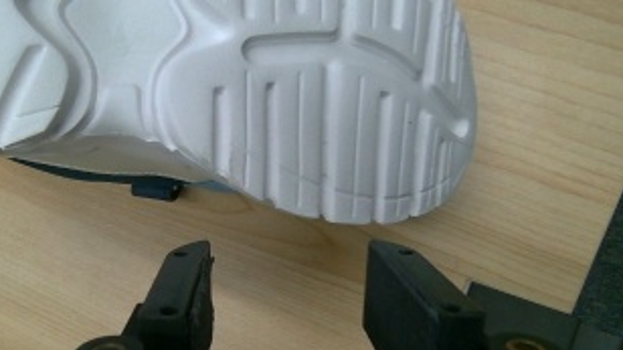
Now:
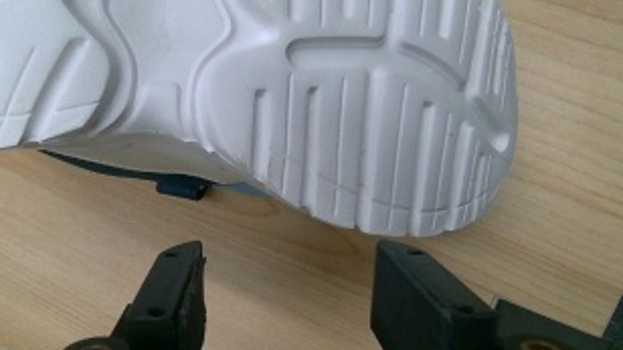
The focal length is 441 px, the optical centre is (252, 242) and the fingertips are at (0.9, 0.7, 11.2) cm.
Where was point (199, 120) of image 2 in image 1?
[160, 120]
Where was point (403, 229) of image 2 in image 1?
[368, 217]
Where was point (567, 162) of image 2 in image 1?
[529, 146]
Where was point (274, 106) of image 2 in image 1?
[232, 102]
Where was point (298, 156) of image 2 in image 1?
[259, 150]
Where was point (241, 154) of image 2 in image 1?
[203, 151]
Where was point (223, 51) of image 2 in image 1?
[181, 52]
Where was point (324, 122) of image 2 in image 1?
[283, 116]
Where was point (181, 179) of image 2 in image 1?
[152, 180]
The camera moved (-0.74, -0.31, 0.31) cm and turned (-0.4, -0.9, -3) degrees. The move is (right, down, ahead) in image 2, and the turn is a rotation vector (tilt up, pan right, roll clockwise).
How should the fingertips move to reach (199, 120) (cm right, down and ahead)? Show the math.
Match in image 1: (160, 120)
Lens distortion: small
Corrected for the turn = (160, 120) rotated by (0.4, 0.9, 3) degrees = (174, 113)
Shift in x = 174 - 199 = -25 px
Pixels from centre = 174 - 252 = -78 px
Depth = (focal length * move right - pixels from centre * move ahead) / shift = (441 * (-0.74) - (-78) * 0.31) / (-25) = (-326.34 - (-24.18)) / (-25) = -302.16 / (-25) = 12.1 cm
Right of the camera = (x - centre x) * depth / focal length = (199 - 252) * 12.1 / 441 = -1.5 cm
Down from the camera = (y - centre y) * depth / focal length = (120 - 242) * 12.1 / 441 = -3.3 cm
Offset = (right, down, depth) - fingertips = (-1.5, -3.3, 12.1) - (0.9, 0.7, 11.2) = (-2.4, -4.0, 0.9) cm
Between the fingers? no
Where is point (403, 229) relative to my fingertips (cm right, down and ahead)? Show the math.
Match in image 1: (368, 217)
Lens distortion: small
Corrected for the turn = (368, 217) rotated by (0.4, 0.9, 3) degrees = (377, 220)
Shift in x = 377 - 403 = -26 px
Pixels from centre = 377 - 252 = 125 px
Depth = (focal length * move right - pixels from centre * move ahead) / shift = (441 * (-0.74) - 125 * 0.31) / (-26) = (-326.34 - 38.75) / (-26) = -365.09 / (-26) = 14.0 cm
Right of the camera = (x - centre x) * depth / focal length = (403 - 252) * 14.0 / 441 = 4.8 cm
Down from the camera = (y - centre y) * depth / focal length = (229 - 242) * 14.0 / 441 = -0.4 cm
Offset = (right, down, depth) - fingertips = (4.8, -0.4, 14.0) - (0.9, 0.7, 11.2) = (3.9, -1.1, 2.8) cm
Between the fingers? no
